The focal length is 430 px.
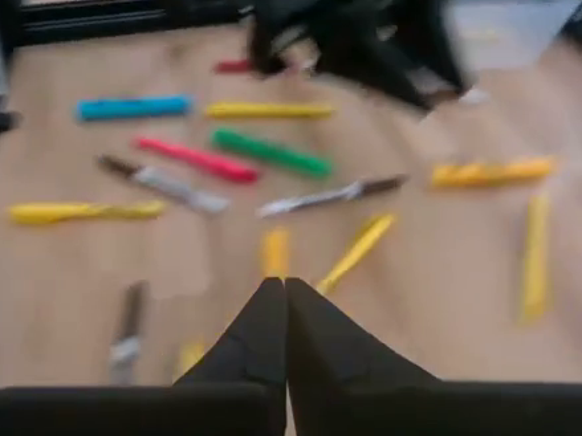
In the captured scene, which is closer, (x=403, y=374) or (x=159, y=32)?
(x=403, y=374)

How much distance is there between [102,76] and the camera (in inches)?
19.36

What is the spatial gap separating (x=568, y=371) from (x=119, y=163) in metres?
0.395

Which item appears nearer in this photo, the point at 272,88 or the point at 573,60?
the point at 272,88

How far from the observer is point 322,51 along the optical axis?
27.5cm

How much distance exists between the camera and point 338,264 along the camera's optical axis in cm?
34.8

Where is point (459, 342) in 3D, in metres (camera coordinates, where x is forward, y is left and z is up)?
(0.325, -0.121, -0.091)

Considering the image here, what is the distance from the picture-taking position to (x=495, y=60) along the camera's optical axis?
54.8 cm

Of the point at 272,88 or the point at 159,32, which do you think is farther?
the point at 159,32

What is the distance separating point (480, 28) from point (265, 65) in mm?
348

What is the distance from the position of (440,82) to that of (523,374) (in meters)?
0.209

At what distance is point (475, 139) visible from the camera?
1.549ft

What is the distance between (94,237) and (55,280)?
0.156ft

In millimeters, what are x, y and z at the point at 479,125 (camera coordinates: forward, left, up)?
(489, -201, 100)

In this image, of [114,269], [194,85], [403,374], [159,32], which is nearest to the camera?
[403,374]

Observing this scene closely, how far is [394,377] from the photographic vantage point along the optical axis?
0.062m

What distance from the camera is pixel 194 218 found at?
372 mm

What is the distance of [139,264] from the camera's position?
0.337m

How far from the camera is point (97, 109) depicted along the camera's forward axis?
43.4cm

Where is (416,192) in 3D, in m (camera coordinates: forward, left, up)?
(0.416, -0.115, 0.023)

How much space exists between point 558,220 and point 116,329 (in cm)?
39.0

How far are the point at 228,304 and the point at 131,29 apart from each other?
42.2 cm

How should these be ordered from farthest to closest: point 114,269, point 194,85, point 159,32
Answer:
point 159,32
point 194,85
point 114,269
